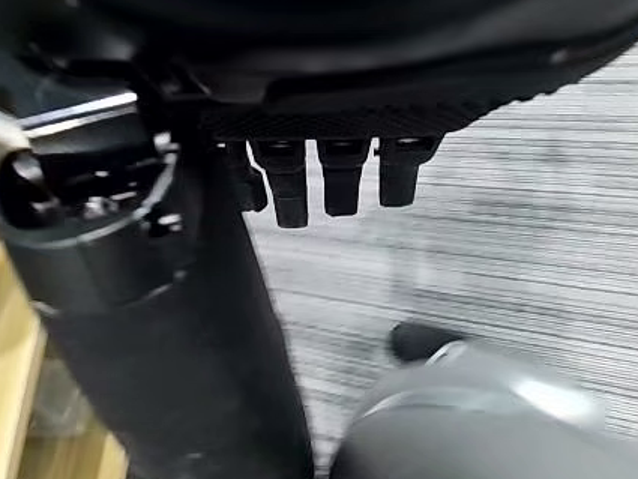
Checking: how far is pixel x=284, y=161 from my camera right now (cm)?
11.1
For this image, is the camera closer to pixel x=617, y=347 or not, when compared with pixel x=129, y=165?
No
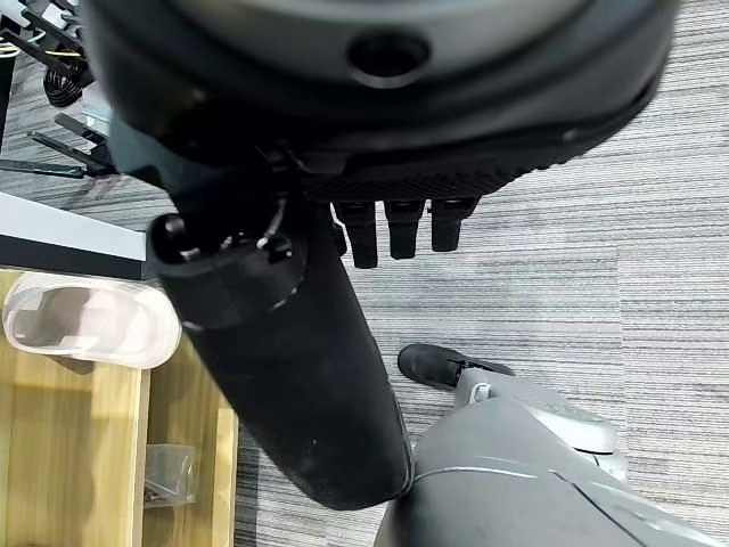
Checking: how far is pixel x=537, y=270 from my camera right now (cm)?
55.4
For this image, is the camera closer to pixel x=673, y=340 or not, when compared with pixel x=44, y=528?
No
